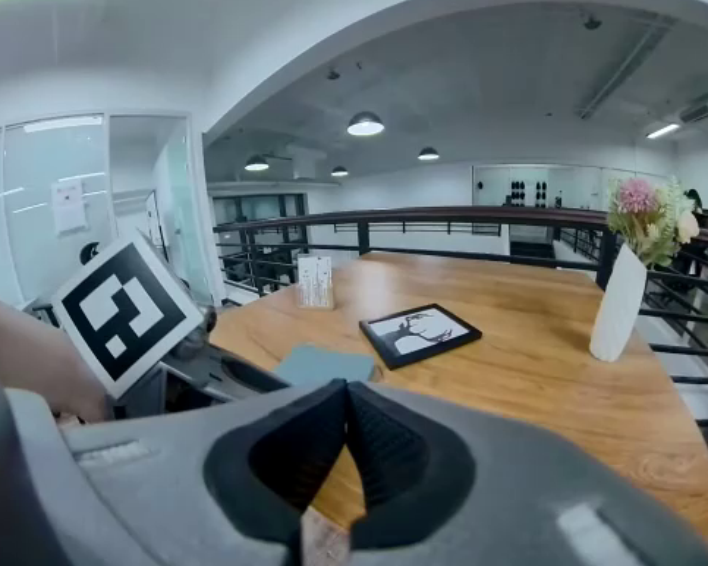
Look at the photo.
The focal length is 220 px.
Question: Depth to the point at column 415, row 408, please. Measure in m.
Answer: 0.079m

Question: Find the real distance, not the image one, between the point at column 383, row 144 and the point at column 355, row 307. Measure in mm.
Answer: 5981mm

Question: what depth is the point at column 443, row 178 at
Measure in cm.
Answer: 539.0cm

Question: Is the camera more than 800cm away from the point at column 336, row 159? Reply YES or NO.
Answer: NO

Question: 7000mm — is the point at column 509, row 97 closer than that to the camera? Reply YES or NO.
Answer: YES

